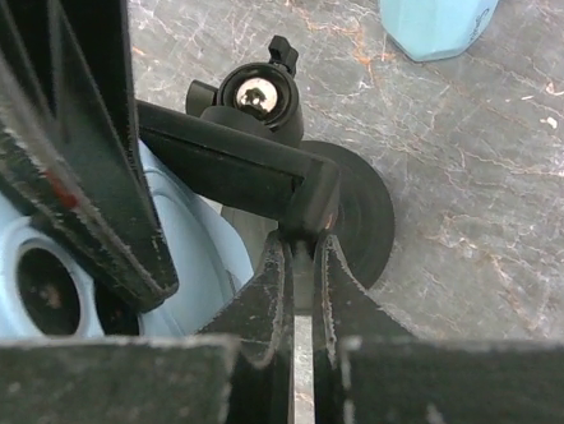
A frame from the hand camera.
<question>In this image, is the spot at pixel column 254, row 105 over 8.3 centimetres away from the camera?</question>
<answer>yes</answer>
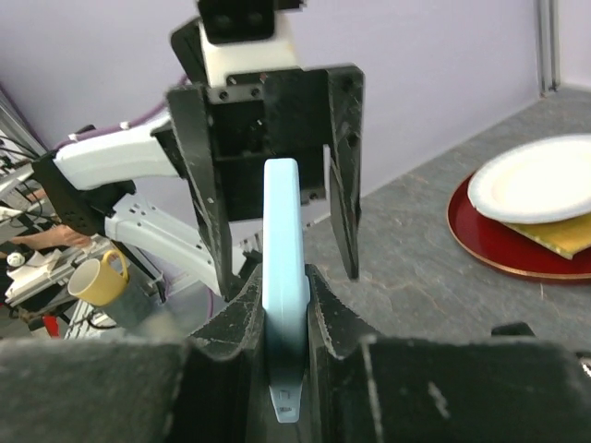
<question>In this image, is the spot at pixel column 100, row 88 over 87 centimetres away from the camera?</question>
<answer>no</answer>
